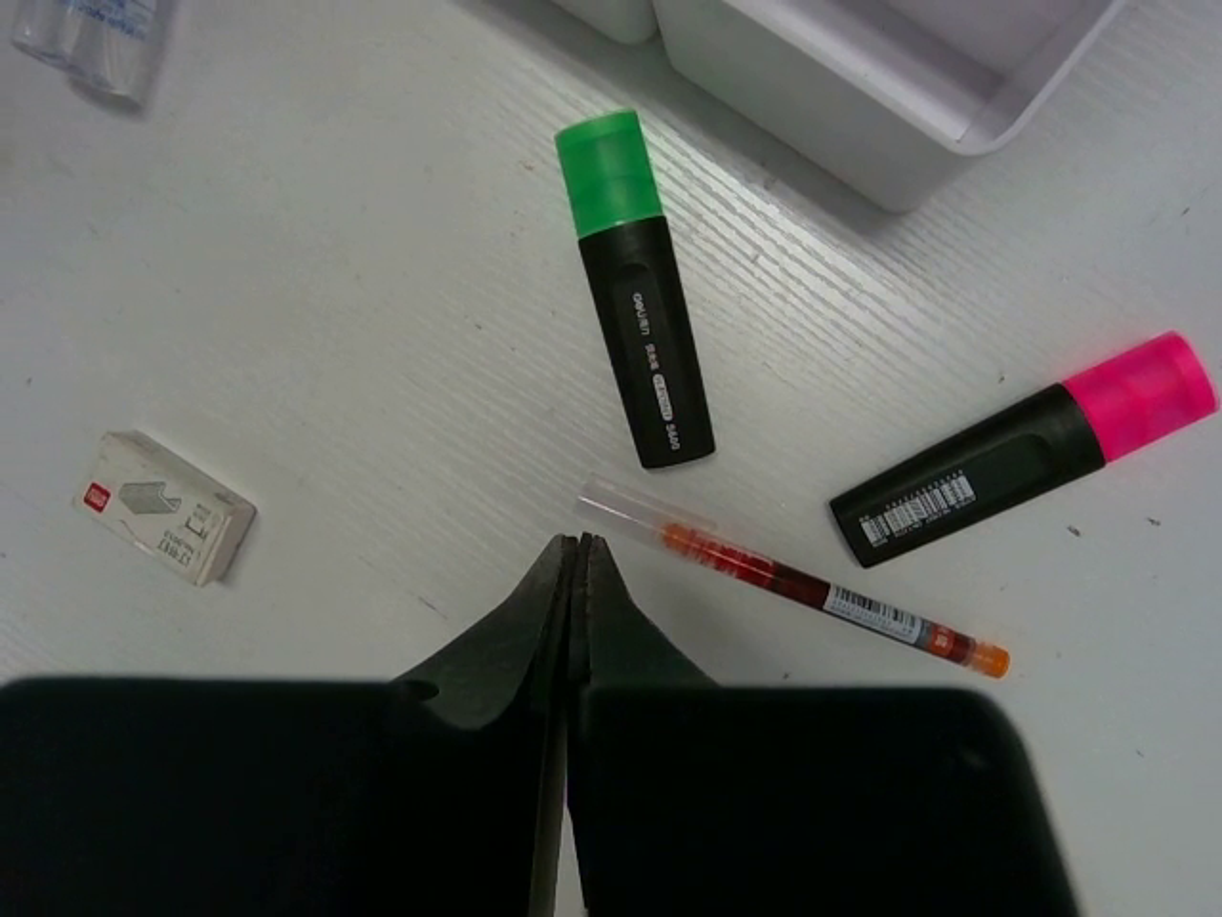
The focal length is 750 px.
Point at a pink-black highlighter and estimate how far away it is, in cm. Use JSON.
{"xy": [1093, 419], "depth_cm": 20.6}
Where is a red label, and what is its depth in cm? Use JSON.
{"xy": [96, 497], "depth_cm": 25.9}
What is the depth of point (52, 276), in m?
0.27
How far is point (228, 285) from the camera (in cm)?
25.8
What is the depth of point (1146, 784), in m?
0.23
